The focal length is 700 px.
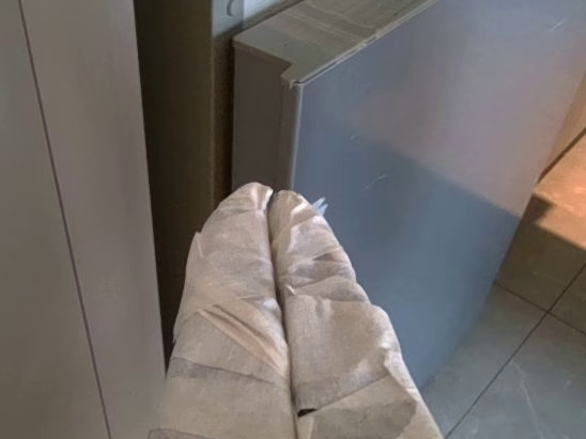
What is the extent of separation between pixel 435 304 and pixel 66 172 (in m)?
0.596

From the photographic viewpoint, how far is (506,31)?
0.580 metres

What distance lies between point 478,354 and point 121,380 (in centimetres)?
81.3

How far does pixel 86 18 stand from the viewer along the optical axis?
340 mm

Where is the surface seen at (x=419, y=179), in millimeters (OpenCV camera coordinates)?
(98, -31, 591)

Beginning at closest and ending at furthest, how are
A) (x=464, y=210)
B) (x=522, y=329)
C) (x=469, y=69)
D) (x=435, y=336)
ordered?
1. (x=469, y=69)
2. (x=464, y=210)
3. (x=435, y=336)
4. (x=522, y=329)

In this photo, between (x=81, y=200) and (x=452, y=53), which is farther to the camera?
(x=452, y=53)

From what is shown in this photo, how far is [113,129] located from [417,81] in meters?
0.211

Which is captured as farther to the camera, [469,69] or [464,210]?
[464,210]

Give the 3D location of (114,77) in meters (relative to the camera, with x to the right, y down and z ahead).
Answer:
(-0.099, -0.077, 0.376)

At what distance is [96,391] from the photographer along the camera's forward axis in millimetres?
514

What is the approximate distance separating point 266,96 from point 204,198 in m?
0.109

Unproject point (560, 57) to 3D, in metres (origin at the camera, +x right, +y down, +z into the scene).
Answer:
(0.262, -0.162, 0.753)

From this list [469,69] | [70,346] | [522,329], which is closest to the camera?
[70,346]

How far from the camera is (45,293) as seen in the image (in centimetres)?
41.4

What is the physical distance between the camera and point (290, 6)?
448 millimetres

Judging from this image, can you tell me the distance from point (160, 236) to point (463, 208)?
13.85 inches

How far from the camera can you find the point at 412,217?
2.048 ft

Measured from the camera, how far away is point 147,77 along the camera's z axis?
1.446 ft

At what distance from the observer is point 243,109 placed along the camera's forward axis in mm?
417

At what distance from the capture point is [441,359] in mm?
1107

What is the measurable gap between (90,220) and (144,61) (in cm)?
10.5

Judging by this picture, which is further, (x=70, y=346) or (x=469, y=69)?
(x=469, y=69)
